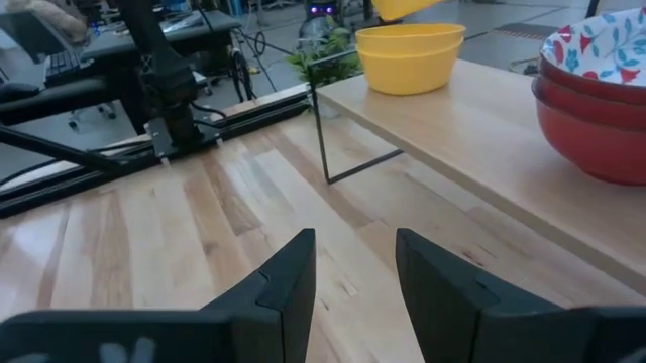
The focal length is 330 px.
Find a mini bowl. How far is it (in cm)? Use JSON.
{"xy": [618, 114], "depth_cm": 16.0}
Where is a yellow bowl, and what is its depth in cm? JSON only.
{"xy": [400, 76], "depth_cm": 35.4}
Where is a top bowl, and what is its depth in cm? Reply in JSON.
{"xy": [593, 53], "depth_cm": 22.6}
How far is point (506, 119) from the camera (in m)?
0.29
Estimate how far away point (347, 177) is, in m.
0.51
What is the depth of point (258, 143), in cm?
64.1
